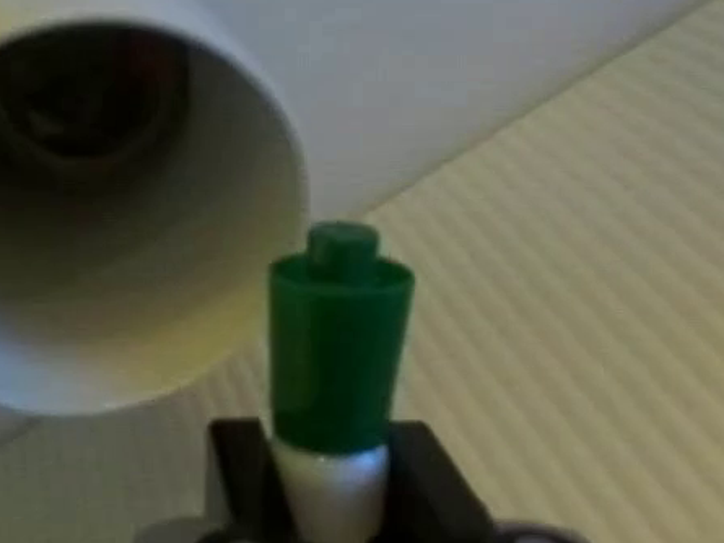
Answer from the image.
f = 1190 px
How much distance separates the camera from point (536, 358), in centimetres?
26.1
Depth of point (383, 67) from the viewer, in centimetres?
33.1
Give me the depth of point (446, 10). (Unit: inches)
12.9
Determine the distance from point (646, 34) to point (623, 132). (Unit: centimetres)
5.1
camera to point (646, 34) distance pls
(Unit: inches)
14.0
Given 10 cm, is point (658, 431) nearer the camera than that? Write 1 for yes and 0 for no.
0
